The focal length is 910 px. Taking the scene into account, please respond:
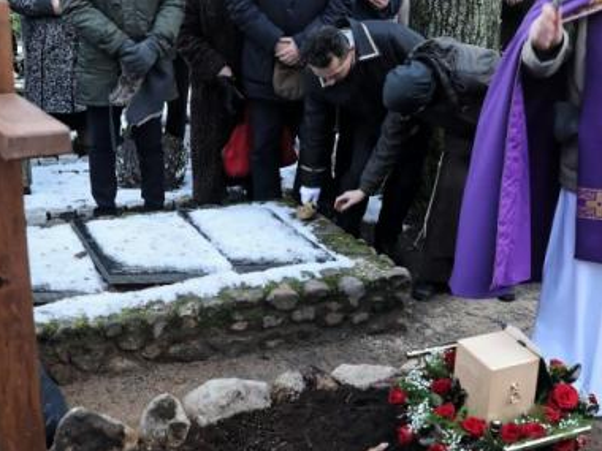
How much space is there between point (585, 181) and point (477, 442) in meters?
1.17

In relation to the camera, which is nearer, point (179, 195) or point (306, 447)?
point (306, 447)

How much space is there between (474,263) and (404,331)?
1148mm

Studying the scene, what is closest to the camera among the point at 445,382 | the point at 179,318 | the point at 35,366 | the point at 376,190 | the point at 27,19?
the point at 35,366

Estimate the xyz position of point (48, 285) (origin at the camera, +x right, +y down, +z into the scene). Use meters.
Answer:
(-1.14, 0.27, 4.33)

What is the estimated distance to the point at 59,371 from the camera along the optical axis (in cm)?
405

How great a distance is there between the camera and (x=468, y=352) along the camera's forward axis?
301 cm

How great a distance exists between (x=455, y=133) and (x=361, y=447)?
2.08 metres

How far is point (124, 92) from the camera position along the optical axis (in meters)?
5.29

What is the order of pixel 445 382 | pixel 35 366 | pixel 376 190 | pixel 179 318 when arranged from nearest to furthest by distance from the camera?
pixel 35 366 < pixel 445 382 < pixel 179 318 < pixel 376 190

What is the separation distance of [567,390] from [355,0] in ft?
10.4

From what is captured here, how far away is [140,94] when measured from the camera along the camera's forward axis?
210 inches

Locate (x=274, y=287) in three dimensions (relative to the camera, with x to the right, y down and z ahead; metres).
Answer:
(-0.12, 0.29, 4.34)

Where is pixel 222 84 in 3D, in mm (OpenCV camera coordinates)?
(-484, -884, 5801)

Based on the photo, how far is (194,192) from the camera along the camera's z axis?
6.25 meters

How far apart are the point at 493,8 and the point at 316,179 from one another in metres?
1.65

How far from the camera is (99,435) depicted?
312 cm

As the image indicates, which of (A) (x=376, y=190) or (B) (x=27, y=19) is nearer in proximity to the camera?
(A) (x=376, y=190)

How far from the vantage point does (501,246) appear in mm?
3485

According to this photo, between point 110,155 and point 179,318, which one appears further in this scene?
point 110,155

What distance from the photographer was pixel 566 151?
352 cm

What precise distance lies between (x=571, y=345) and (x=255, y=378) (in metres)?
1.42

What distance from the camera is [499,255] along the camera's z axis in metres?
3.49
